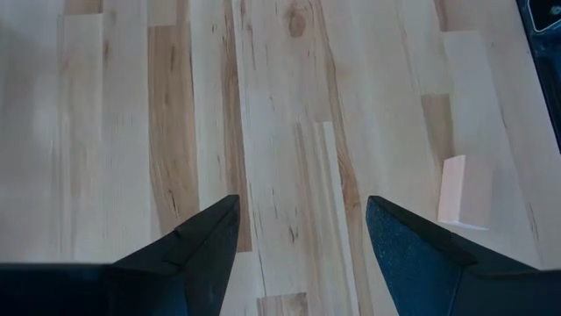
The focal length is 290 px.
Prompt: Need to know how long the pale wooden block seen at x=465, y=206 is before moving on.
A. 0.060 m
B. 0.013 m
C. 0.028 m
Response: A.

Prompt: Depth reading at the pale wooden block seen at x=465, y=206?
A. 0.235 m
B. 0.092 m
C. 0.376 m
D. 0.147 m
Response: A.

